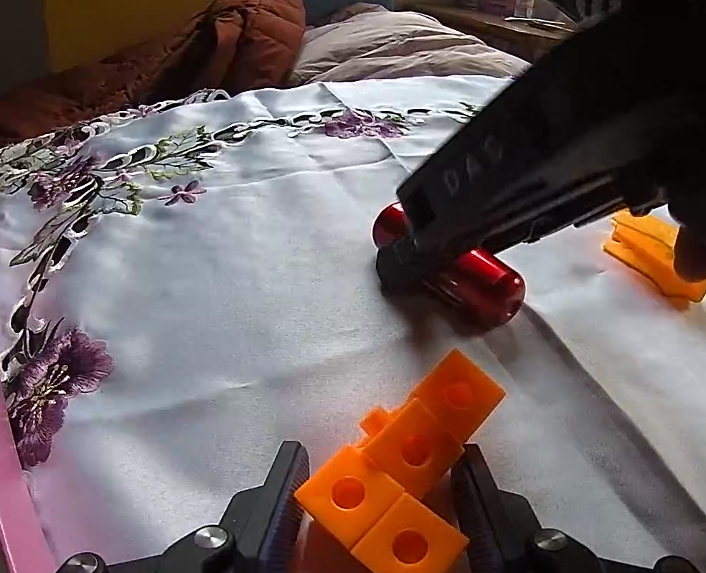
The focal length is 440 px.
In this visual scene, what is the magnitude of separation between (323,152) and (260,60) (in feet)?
1.24

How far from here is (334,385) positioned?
0.14m

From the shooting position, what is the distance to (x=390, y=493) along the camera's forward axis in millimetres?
93

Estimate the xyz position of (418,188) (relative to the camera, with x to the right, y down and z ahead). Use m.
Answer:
(0.016, -0.025, 0.109)

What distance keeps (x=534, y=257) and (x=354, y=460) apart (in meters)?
0.15

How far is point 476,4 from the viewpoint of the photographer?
3.723 feet

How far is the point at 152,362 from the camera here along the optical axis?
0.14 metres

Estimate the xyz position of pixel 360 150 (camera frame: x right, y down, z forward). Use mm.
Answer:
(4, -91, 287)

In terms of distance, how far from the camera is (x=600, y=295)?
0.18 m

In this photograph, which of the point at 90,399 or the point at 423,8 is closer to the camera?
the point at 90,399

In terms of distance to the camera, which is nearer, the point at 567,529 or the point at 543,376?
the point at 567,529

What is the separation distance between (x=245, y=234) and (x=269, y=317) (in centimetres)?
5.9

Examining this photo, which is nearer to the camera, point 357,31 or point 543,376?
point 543,376

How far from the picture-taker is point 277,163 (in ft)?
0.89

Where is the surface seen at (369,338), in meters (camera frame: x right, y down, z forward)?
(0.006, 0.019, 0.159)

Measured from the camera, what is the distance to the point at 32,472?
107mm

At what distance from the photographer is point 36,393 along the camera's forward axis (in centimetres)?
13.1

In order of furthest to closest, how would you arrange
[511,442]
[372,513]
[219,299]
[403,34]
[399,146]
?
1. [403,34]
2. [399,146]
3. [219,299]
4. [511,442]
5. [372,513]

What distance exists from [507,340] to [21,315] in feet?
0.72

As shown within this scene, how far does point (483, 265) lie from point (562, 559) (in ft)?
0.38

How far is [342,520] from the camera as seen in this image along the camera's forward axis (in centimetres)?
8.9

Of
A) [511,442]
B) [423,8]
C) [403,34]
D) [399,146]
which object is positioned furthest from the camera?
[423,8]

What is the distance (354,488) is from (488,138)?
83mm
